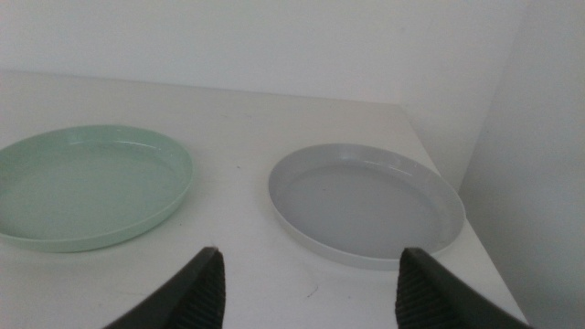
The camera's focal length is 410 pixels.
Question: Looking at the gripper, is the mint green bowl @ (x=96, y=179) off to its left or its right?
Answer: From what I can see, left.

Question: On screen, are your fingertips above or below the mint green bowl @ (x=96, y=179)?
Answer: In the photo, the fingertips are below the mint green bowl @ (x=96, y=179).

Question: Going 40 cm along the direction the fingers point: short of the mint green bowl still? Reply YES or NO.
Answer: NO

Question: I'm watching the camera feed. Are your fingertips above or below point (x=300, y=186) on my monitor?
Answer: The fingertips appear below point (x=300, y=186) in the image.

